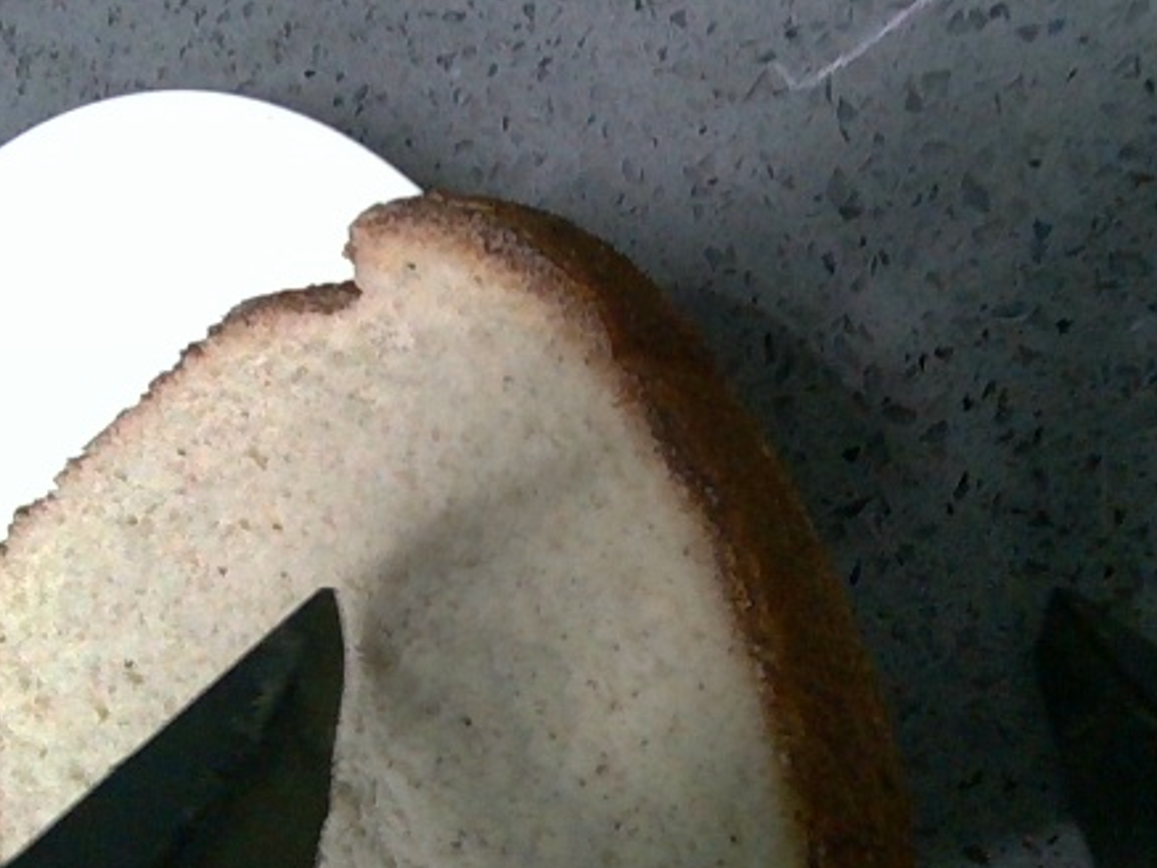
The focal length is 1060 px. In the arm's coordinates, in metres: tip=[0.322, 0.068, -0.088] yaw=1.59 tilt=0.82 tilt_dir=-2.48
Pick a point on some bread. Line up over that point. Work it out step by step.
Bread: pixel (512, 644)
Spot straight below the gripper: (671, 624)
Error right in the image: about -0.009 m
Error up in the image: about -0.001 m
Image right, in the arm's axes = (cos(yaw), sin(yaw)) = (cos(1.59), sin(1.59)) = (-0.019, 1.000)
Image up, in the arm's axes = (-sin(yaw), cos(yaw)) = (-1.000, -0.019)
Move = error right * image right + error up * image up = -0.009 * (-0.019, 1.000) + (-0.001) * (-1.000, -0.019) = (0.001, -0.009) m
Goal = tip + move = (0.322, 0.068) + (0.001, -0.009) = (0.323, 0.059) m
Distance to move = sqrt(0.001^2 + (-0.009)^2) = 0.009 m
Lined up already (within 0.02 m)? 0.009 < 0.02, so yes
